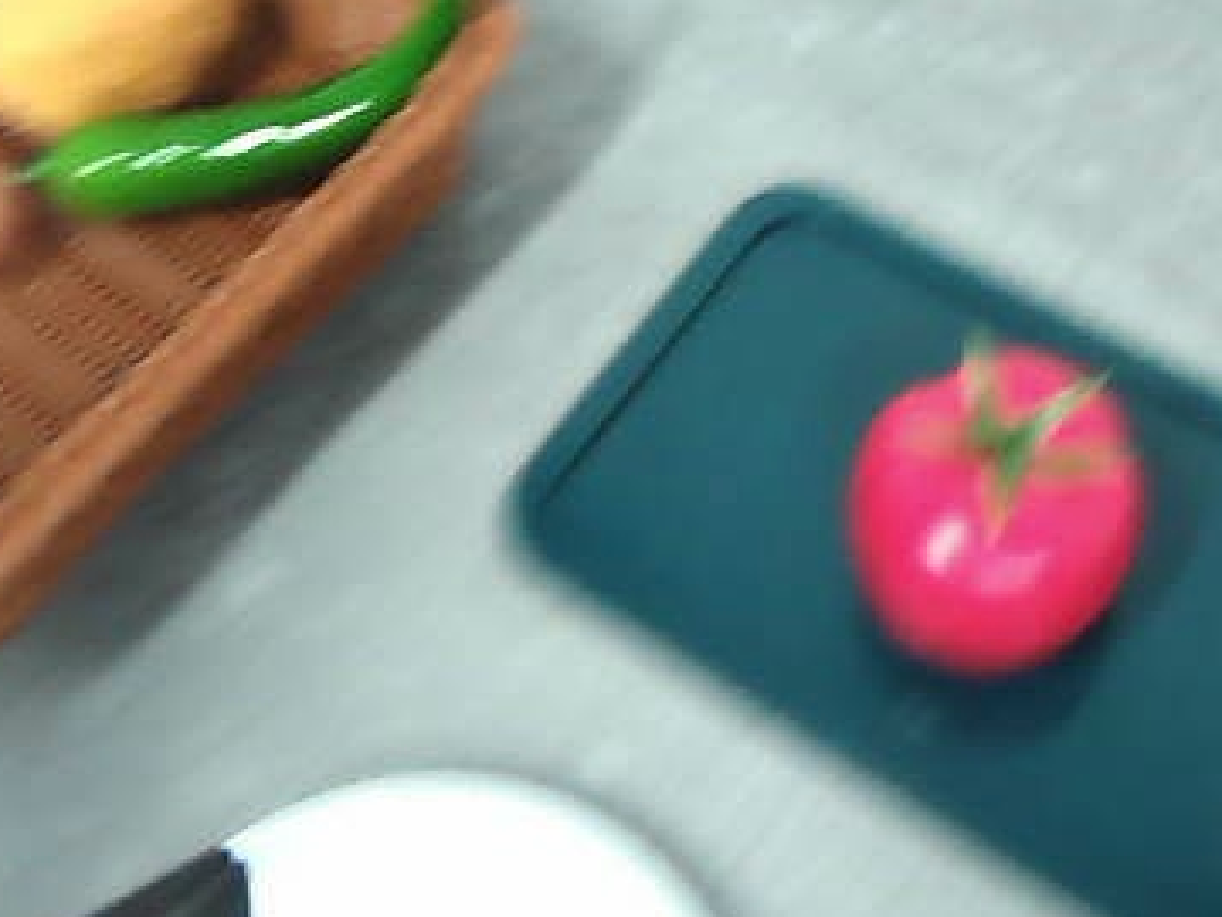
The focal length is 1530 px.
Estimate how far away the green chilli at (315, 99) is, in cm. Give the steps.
True size ≈ 13.8 cm
Opposite edges: (73, 209), (456, 35)
Size in the image = sqrt((456 - 73)^2 + (209 - 35)^2) = 421 px
Distance from the camera = focal length * true size / size in the image = 1530 * 13.8 / 421 = 50.2 cm
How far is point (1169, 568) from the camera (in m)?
0.444
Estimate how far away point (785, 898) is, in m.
0.414
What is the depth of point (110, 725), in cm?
44.9
